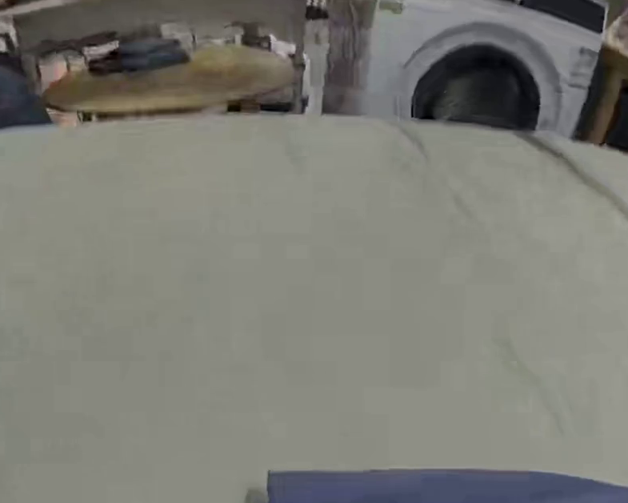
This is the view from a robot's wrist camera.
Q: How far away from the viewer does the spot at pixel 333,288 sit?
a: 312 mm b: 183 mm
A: a
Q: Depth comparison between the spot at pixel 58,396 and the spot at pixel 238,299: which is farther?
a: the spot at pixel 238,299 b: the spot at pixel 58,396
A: a
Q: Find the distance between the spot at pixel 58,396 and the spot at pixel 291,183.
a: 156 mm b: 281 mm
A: b
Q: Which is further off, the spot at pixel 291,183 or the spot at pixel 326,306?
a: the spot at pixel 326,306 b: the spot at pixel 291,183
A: b
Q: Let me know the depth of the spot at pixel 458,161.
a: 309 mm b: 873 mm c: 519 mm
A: c
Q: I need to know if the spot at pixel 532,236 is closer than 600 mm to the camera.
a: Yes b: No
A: a
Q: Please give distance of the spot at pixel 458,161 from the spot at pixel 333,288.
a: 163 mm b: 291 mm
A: b
